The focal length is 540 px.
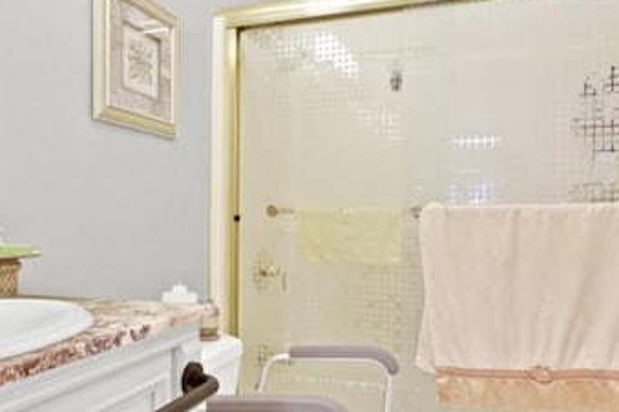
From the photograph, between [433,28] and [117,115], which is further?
[433,28]

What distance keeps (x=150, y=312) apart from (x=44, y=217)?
542 mm

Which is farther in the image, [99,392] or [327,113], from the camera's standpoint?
[327,113]

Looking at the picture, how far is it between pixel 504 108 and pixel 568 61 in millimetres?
223

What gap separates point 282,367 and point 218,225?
58cm

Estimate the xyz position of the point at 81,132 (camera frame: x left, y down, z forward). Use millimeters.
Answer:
(563, -180, 1328)

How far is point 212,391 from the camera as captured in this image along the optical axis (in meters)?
0.86

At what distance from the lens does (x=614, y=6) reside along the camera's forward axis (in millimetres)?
1680

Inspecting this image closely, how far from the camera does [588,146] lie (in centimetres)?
168

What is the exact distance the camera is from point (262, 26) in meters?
2.07

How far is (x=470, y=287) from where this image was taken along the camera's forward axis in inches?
66.1

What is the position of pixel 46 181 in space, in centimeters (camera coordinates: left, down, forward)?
(60, -5, 123)

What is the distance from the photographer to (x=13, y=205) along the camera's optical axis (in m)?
1.14

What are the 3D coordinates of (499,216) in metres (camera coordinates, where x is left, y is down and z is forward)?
(-0.57, 0.03, 1.67)

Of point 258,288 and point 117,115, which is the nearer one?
point 117,115

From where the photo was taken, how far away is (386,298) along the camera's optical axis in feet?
6.08

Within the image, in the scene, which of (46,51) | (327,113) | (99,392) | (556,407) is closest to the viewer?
(99,392)

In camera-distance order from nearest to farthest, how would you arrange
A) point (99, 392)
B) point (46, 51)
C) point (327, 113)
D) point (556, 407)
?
point (99, 392), point (46, 51), point (556, 407), point (327, 113)

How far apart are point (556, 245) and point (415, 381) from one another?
0.63m

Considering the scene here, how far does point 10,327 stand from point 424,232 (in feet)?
4.07

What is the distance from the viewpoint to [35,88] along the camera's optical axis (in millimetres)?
1199

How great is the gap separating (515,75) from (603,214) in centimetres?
51

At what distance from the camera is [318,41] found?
201cm
